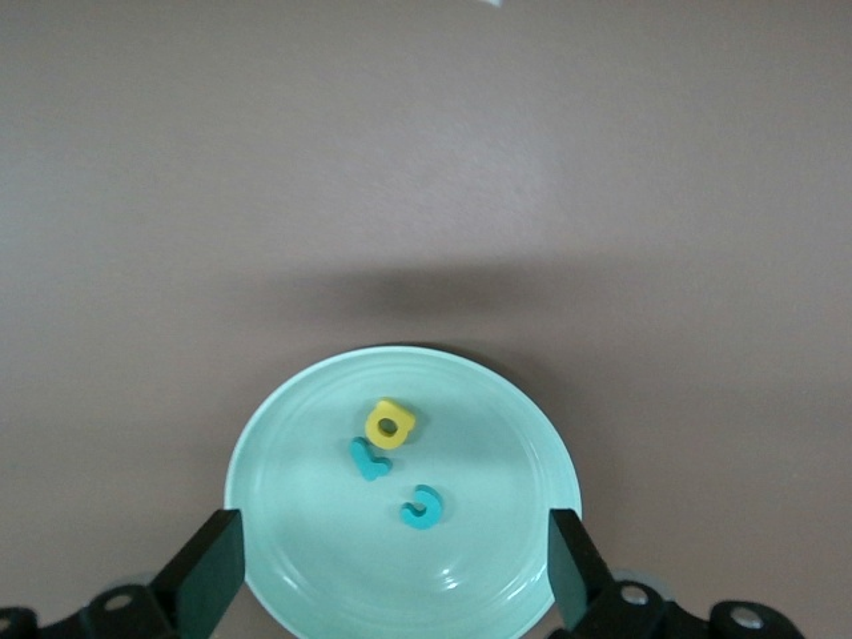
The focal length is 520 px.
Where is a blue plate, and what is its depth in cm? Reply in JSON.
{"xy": [336, 565], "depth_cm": 30.7}
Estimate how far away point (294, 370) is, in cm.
29.5
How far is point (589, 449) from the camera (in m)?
0.30
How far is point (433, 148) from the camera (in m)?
0.27
